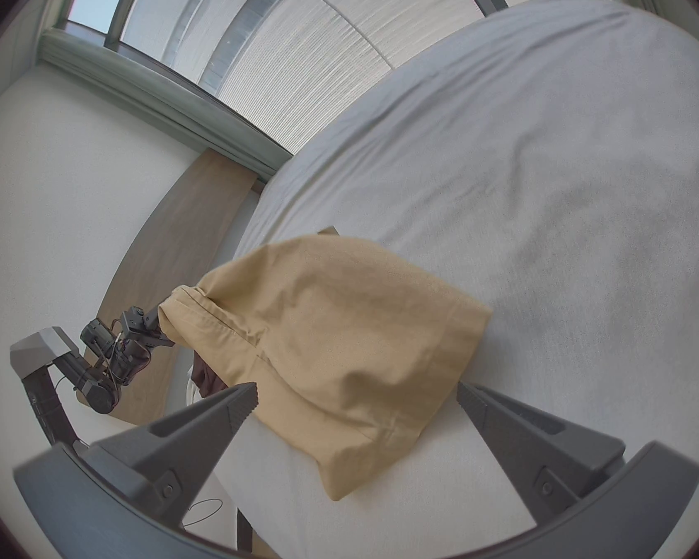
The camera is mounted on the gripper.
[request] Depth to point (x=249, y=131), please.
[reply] Around 1.035 m
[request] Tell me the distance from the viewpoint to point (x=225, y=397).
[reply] Around 0.070 m
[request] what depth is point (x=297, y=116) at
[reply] Around 1.050 m
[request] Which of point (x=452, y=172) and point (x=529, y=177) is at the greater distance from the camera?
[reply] Point (x=452, y=172)
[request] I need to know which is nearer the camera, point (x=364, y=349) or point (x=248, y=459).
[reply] Point (x=364, y=349)
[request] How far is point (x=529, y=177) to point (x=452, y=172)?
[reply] Around 0.091 m
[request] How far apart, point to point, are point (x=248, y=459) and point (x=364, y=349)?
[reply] Around 0.331 m
